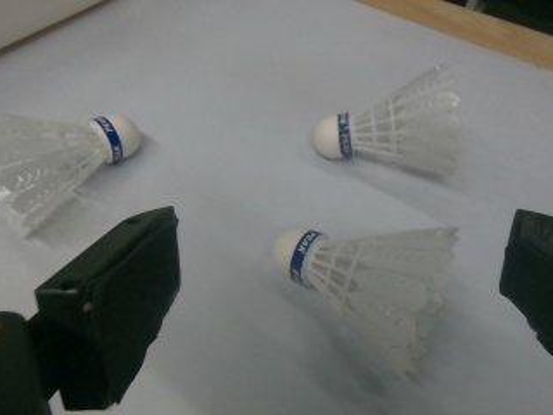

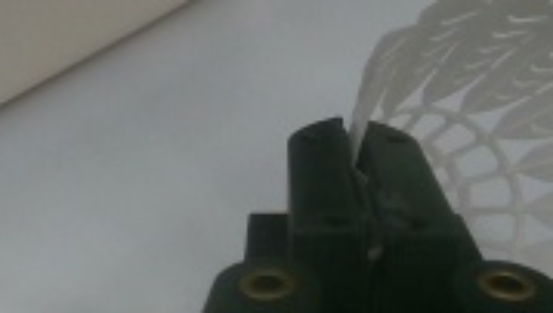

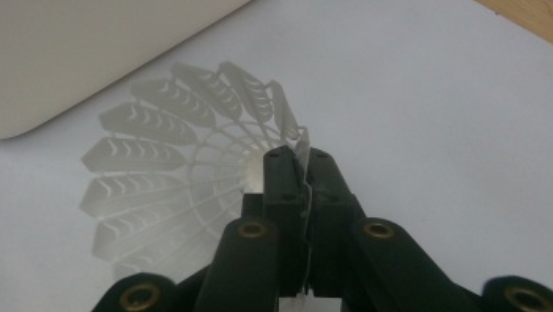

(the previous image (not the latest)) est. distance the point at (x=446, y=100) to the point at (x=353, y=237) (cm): 9.7
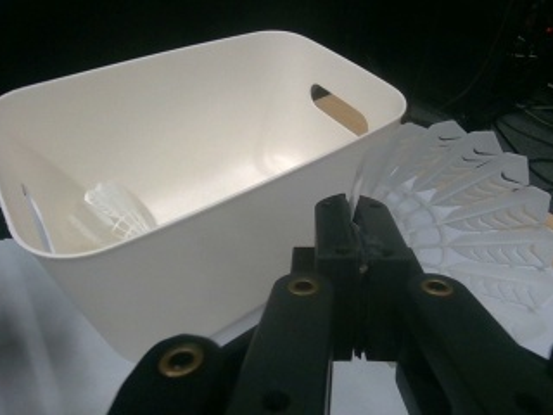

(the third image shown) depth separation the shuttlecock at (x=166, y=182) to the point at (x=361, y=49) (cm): 9.5
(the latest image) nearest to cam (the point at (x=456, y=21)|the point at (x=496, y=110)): point at (x=456, y=21)
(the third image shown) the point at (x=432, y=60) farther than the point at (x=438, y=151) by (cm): 3.7
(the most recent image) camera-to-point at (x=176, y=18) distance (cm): 113.4
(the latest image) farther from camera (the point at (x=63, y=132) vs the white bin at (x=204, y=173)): white bin at (x=204, y=173)
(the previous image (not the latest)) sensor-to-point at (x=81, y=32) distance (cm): 16.0
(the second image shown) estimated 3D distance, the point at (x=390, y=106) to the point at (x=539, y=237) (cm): 4.8
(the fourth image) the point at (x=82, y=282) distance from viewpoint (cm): 19.1
